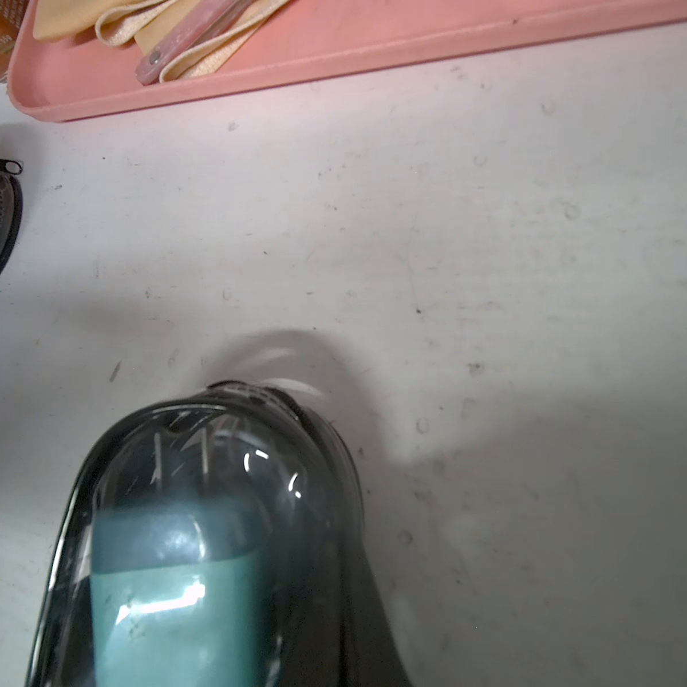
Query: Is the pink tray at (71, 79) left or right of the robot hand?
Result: Left, no doubt.
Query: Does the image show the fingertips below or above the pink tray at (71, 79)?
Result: The fingertips appear below the pink tray at (71, 79) in the image.
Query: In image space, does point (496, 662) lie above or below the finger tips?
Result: In the picture, point (496, 662) is below the finger tips.
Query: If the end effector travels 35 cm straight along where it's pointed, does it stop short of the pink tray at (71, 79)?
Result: No.
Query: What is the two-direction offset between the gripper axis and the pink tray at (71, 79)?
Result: Move 14.4 cm left and 11.1 cm up.
